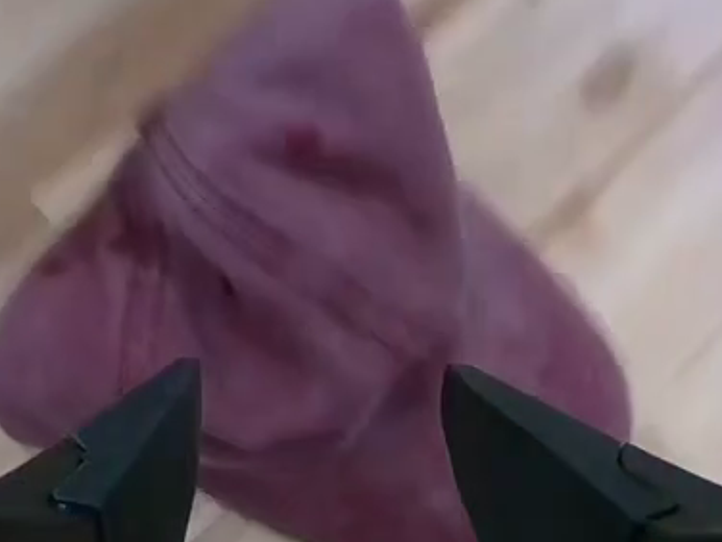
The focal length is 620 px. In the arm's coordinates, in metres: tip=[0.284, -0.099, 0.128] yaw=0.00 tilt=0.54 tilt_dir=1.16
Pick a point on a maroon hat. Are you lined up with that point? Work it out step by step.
Maroon hat: at (283, 252)
Where the gripper would land: (263, 389)
Offset right in the image ≈ 0.004 m
Offset up in the image ≈ 0.037 m
Image right, in the arm's axes = (cos(yaw), sin(yaw)) = (cos(0.00), sin(0.00)) = (1.000, 0.000)
Image up, in the arm's axes = (-sin(yaw), cos(yaw)) = (0.000, 1.000)
Move = offset right × image right + offset up × image up = 0.004 × (1.000, 0.000) + 0.037 × (0.000, 1.000) = (0.004, 0.037) m
New position = tip + move = (0.284, -0.099) + (0.004, 0.037) = (0.288, -0.062) m
Length of the move = √(0.004² + 0.037²) = 0.037 m
Lined up (within 0.02 m)? 0.037 ≥ 0.02, so no
